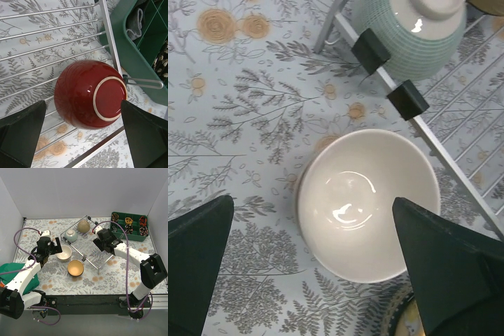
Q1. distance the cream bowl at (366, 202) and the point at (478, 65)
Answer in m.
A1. 0.238 m or so.

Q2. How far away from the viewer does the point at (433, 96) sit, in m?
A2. Its depth is about 0.337 m.

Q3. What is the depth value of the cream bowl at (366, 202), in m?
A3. Roughly 0.268 m.

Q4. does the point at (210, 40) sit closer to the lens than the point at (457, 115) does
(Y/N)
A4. Y

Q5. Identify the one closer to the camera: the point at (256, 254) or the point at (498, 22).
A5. The point at (256, 254) is closer to the camera.

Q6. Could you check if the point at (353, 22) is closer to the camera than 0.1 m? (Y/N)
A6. N

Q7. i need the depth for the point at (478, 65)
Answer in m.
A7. Somewhere near 0.357 m.

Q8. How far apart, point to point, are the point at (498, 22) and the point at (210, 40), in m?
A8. ~0.358 m

